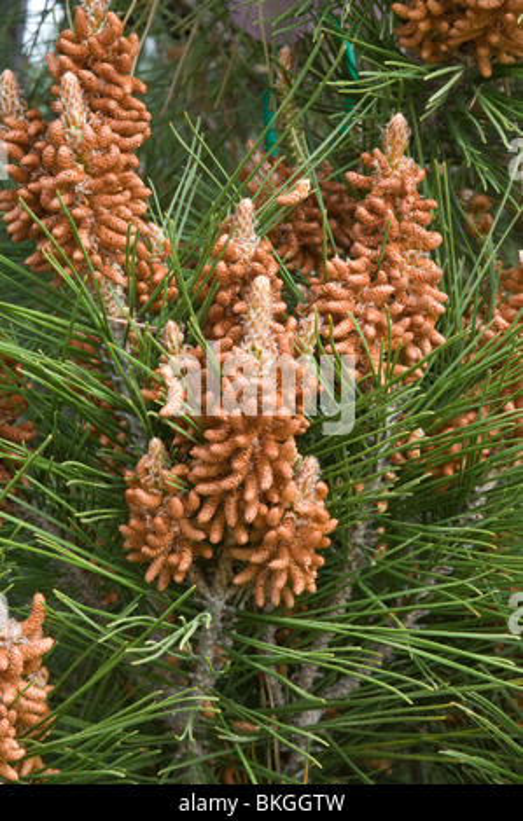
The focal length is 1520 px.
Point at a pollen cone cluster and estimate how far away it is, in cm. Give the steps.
Pixel: (238, 437)
Opposite edges: (235, 580), (245, 200)
Apparent size = sqrt((245 - 235)^2 + (580 - 200)^2) = 380 px
Real size: about 11.4 cm
Depth = focal length * real size / apparent size = 1520 * 11.4 / 380 = 45.6 cm
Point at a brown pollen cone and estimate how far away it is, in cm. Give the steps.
Pixel: (387, 268)
Opposite edges: (376, 372), (397, 114)
Apparent size = sqrt((397 - 376)^2 + (372 - 114)^2) = 259 px
Real size: about 8.4 cm
Depth = focal length * real size / apparent size = 1520 * 8.4 / 259 = 49.3 cm
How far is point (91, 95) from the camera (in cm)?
48.5
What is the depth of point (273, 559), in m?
0.461
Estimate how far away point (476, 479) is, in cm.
51.9
